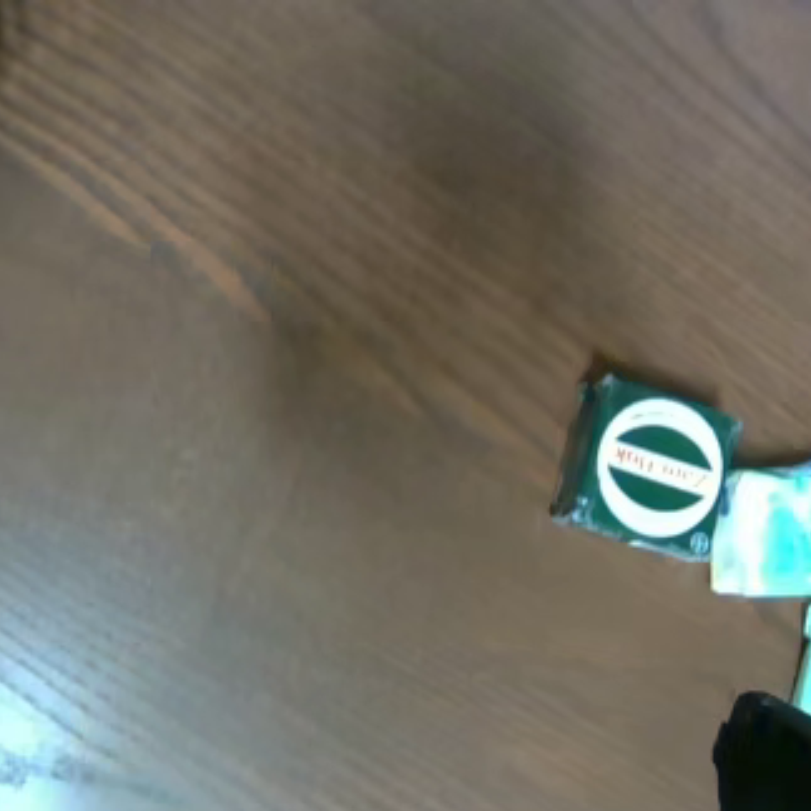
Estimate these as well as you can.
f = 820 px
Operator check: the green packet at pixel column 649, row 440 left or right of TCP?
I'm going with right.
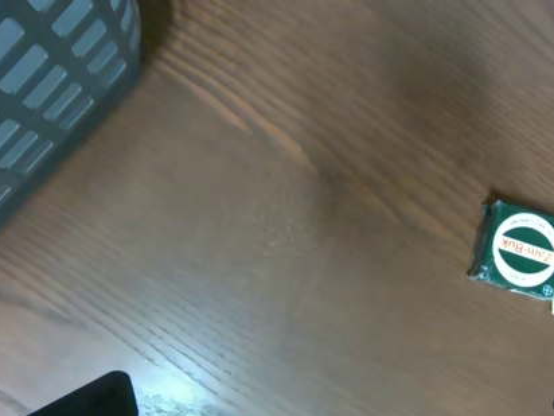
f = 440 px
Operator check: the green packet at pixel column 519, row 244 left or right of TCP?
I'm going with right.
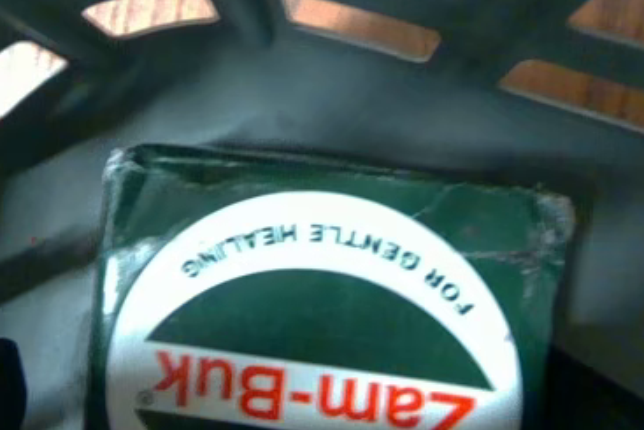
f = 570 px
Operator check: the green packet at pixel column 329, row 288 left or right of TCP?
I'm going with right.
